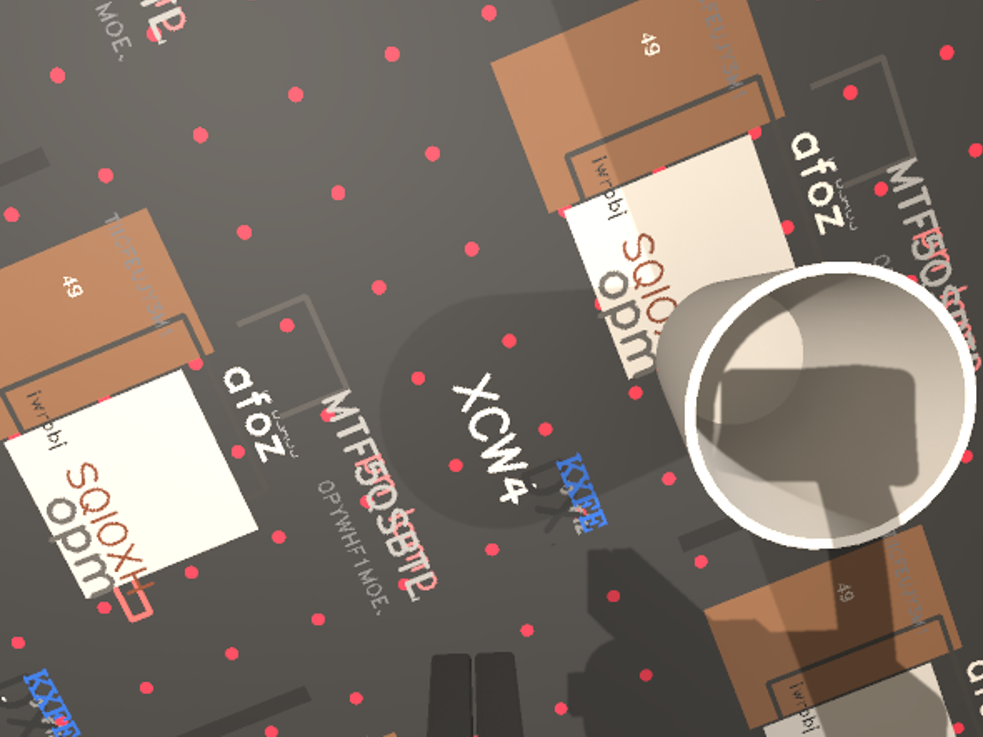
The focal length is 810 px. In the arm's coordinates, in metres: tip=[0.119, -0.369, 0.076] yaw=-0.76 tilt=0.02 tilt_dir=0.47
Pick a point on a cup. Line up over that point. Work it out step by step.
Cup: pixel (818, 399)
Where the gripper would land: (464, 456)
Error right in the image ≈ 0.124 m
Error up in the image ≈ 0.022 m
Image right, in the arm's axes = (cos(yaw), sin(yaw)) = (cos(-0.76), sin(-0.76)) = (0.725, -0.689)
Image up, in the arm's axes = (-sin(yaw), cos(yaw)) = (0.689, 0.725)
Move = error right × image right + error up × image up = 0.124 × (0.725, -0.689) + 0.022 × (0.689, 0.725) = (0.105, -0.069) m
Goal = tip + move = (0.119, -0.369) + (0.105, -0.069) = (0.224, -0.438) m
Distance to move = √(0.105² + (-0.069)²) = 0.126 m
Already lined up (within 0.02 m)? 0.126 ≥ 0.02, so no
